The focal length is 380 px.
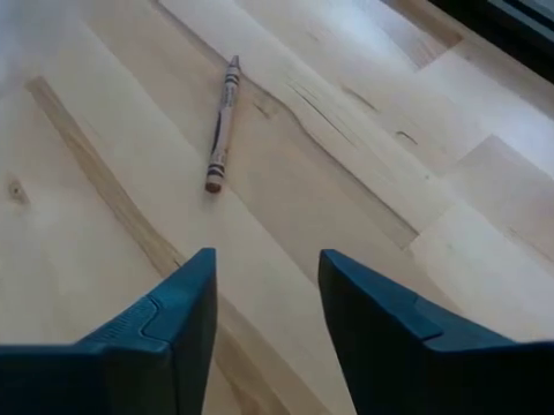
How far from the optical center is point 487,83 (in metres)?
0.230

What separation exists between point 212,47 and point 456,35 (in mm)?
153

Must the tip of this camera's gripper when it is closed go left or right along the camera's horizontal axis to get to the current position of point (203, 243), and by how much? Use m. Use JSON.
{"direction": "left", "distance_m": 0.037}

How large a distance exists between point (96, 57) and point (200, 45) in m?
0.068

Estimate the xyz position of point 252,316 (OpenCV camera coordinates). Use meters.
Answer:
(-0.012, 0.050, 0.173)

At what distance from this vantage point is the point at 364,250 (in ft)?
0.615

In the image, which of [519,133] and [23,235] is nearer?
[23,235]

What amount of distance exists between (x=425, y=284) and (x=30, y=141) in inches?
8.92

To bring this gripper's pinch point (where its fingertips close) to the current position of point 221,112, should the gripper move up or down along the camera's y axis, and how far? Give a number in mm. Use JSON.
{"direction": "up", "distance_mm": 73}

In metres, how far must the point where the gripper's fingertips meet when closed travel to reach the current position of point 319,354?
0.077

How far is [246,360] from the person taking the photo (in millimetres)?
165

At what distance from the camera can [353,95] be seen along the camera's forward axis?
22.4 centimetres

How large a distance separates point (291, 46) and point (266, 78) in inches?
1.19

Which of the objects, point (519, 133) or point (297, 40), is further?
point (297, 40)

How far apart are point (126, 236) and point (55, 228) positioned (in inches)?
1.52

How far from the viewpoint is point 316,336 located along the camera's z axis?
0.171 metres

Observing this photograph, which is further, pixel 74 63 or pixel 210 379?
pixel 74 63

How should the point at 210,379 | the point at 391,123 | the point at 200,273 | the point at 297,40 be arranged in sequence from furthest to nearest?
the point at 297,40 > the point at 391,123 > the point at 210,379 > the point at 200,273

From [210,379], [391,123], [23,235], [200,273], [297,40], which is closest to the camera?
[200,273]

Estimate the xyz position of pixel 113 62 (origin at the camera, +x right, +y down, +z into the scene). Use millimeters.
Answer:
(-104, -93, 230)

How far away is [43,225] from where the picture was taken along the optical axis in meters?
0.186

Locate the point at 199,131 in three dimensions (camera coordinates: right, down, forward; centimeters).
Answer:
(-4.5, -4.3, 21.1)

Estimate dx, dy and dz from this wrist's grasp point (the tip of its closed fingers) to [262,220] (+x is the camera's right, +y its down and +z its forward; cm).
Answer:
(-0.8, -1.2, 8.2)

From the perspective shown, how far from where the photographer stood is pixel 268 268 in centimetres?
18.2

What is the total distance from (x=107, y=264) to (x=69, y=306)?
1.02 inches

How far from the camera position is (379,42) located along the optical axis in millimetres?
241

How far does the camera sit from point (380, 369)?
0.075 m
